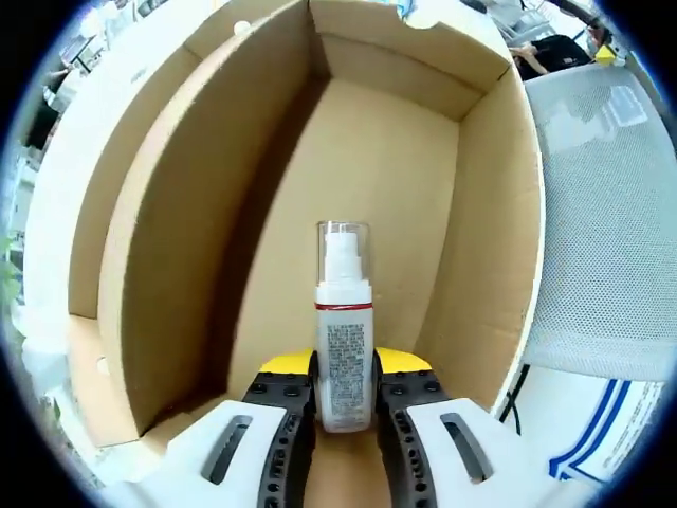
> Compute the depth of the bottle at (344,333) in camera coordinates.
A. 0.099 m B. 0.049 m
A. 0.099 m
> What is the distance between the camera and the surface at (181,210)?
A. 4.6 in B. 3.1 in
B. 3.1 in
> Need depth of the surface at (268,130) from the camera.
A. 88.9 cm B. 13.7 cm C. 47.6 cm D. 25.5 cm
B. 13.7 cm
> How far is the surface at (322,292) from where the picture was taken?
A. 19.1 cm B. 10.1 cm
B. 10.1 cm
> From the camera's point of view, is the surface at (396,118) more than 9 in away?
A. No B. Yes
A. No
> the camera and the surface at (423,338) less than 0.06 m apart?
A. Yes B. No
B. No
